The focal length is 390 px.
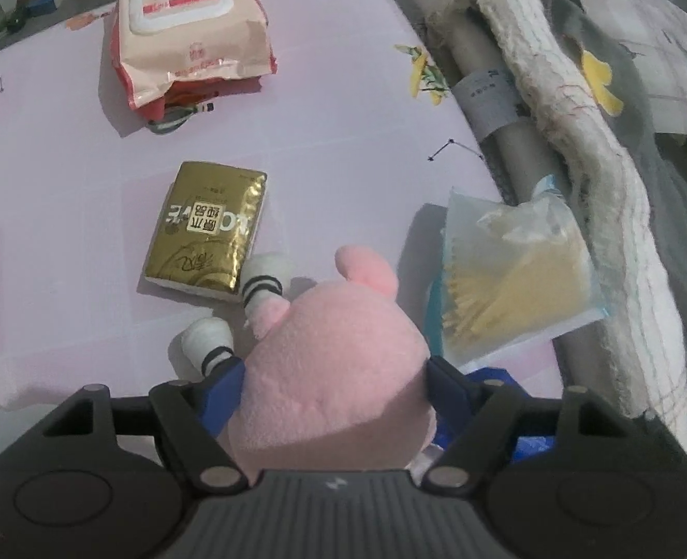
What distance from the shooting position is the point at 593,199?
21.3 centimetres

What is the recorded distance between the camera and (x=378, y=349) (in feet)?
0.415

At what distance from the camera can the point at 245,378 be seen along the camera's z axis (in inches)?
5.06

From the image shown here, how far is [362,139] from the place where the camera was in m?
0.242

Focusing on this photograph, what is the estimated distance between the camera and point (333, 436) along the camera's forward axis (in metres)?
0.117

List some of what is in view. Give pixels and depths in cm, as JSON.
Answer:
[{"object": "gold tissue pack", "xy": [206, 237], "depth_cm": 18.8}, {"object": "pink plush toy", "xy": [332, 376], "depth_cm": 12.2}, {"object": "pink tablecloth", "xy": [62, 180], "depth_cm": 20.5}]

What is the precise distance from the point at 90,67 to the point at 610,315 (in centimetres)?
43.1

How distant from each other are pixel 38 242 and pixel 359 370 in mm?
219

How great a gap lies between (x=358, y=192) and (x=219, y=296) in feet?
0.338

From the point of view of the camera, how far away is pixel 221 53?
0.693 ft

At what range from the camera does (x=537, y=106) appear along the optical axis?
232 millimetres

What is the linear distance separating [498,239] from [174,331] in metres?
0.174

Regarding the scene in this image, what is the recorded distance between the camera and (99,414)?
0.236ft

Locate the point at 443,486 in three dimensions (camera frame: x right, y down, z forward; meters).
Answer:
(0.017, 0.035, 0.057)

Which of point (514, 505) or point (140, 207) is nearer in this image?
point (514, 505)

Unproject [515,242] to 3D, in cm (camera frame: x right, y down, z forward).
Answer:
(8.3, -1.7, 17.3)

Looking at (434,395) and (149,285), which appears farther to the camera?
(149,285)

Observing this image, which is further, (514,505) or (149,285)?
(149,285)
